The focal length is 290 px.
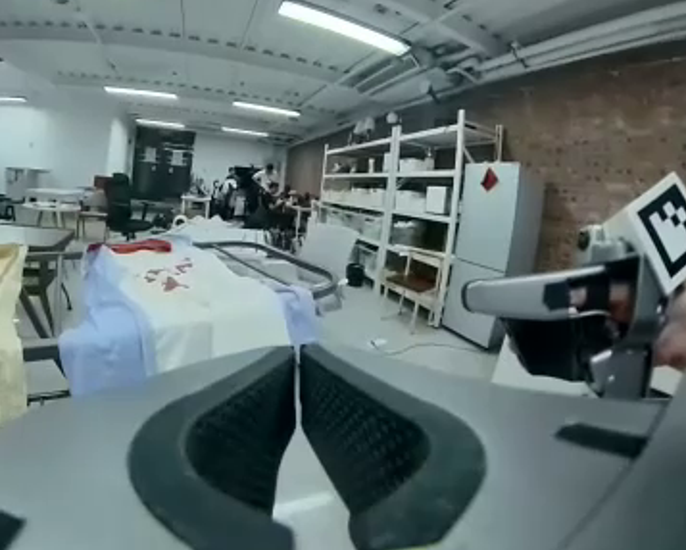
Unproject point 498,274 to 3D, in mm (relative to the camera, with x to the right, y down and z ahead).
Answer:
(1260, 32, 2306)

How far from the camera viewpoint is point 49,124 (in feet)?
9.570

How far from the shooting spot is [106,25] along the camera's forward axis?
186.3cm

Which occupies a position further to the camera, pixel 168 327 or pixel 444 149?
pixel 444 149

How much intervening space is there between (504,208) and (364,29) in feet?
6.114

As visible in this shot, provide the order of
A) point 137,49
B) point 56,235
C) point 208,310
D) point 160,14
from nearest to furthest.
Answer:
point 208,310
point 56,235
point 160,14
point 137,49

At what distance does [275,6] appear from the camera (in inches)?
76.74

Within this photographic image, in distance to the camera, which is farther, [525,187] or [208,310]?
[525,187]

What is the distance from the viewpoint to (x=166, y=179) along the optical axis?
4333 mm

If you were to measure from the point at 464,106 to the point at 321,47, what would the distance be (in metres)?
1.893

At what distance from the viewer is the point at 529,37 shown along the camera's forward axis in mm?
2111

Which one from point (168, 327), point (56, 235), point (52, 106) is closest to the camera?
point (168, 327)

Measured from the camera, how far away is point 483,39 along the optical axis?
2158 millimetres

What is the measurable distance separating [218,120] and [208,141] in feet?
1.539

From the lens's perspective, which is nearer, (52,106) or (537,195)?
(537,195)

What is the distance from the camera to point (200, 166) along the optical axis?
14.899ft

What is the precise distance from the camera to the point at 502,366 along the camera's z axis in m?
1.588

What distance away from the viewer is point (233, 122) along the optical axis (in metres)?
4.334

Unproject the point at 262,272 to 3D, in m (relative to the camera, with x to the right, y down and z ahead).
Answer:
(-0.187, -0.003, 0.665)

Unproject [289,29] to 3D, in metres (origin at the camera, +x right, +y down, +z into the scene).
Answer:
(-0.514, -2.666, 2.400)

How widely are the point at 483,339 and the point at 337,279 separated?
7.285ft

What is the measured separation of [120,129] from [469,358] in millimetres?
5889

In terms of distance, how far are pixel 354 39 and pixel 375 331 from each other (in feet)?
10.192
